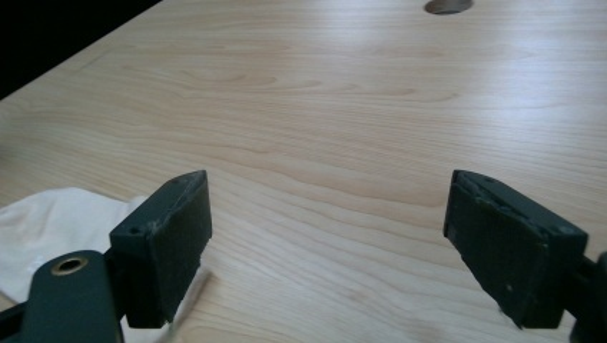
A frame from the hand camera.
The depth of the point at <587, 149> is 18.1 cm.
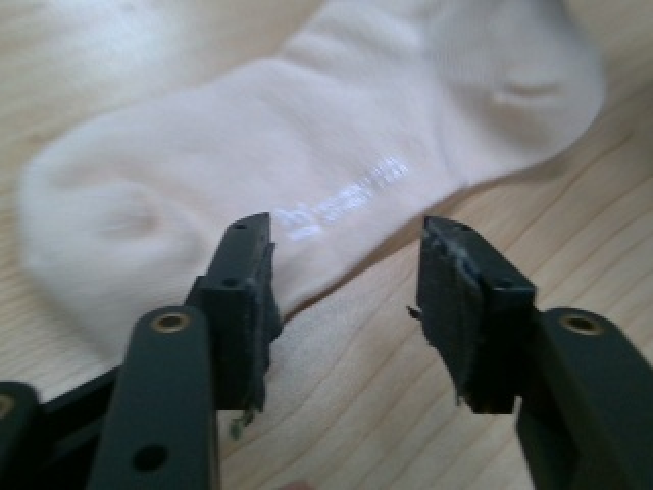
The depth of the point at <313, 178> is 13.7 cm.
